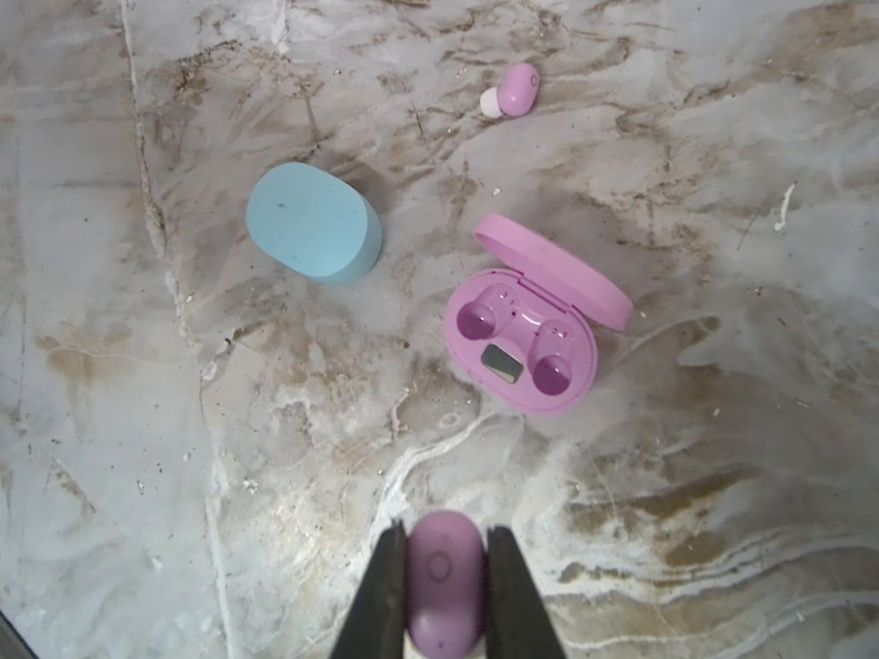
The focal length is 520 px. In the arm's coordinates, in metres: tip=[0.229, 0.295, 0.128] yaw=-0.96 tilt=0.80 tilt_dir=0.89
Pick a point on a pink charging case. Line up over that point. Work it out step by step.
Pink charging case: pixel (517, 332)
Going straight down, the gripper lands at: (440, 557)
Gap right in the image ≈ 0.004 m
Gap up in the image ≈ 0.052 m
Image right, in the arm's axes = (cos(yaw), sin(yaw)) = (cos(-0.96), sin(-0.96)) = (0.574, -0.819)
Image up, in the arm's axes = (-sin(yaw), cos(yaw)) = (0.819, 0.574)
Move = gap right * image right + gap up * image up = 0.004 * (0.574, -0.819) + 0.052 * (0.819, 0.574) = (0.045, 0.027) m
New position = tip + move = (0.229, 0.295) + (0.045, 0.027) = (0.274, 0.322) m
Length of the move = sqrt(0.045^2 + 0.027^2) = 0.052 m
Lined up before moving (within 0.02 m)? 0.052 >= 0.02, so no
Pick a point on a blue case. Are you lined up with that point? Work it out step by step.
Blue case: pixel (311, 219)
Going straight down, the gripper lands at: (440, 557)
Gap right in the image ≈ -0.078 m
Gap up in the image ≈ 0.099 m
Image right, in the arm's axes = (cos(yaw), sin(yaw)) = (cos(-0.96), sin(-0.96)) = (0.574, -0.819)
Image up, in the arm's axes = (-sin(yaw), cos(yaw)) = (0.819, 0.574)
Move = gap right * image right + gap up * image up = -0.078 * (0.574, -0.819) + 0.099 * (0.819, 0.574) = (0.036, 0.121) m
New position = tip + move = (0.229, 0.295) + (0.036, 0.121) = (0.265, 0.416) m
Length of the move = sqrt(0.036^2 + 0.121^2) = 0.126 m
Lined up (within 0.02 m)? 0.126 >= 0.02, so no
